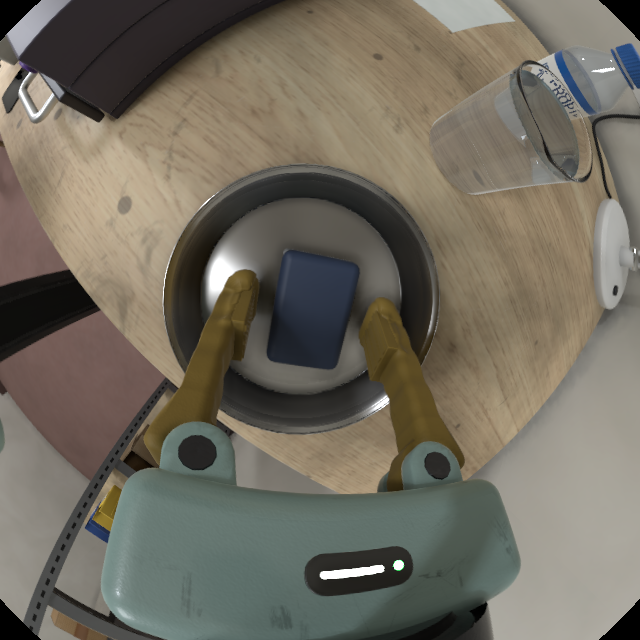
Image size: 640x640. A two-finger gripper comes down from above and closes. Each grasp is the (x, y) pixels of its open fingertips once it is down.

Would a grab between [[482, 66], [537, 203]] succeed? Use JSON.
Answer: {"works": true}

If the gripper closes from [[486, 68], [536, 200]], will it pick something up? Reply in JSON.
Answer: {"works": true}

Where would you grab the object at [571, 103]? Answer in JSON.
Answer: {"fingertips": [[476, 73], [540, 200]]}

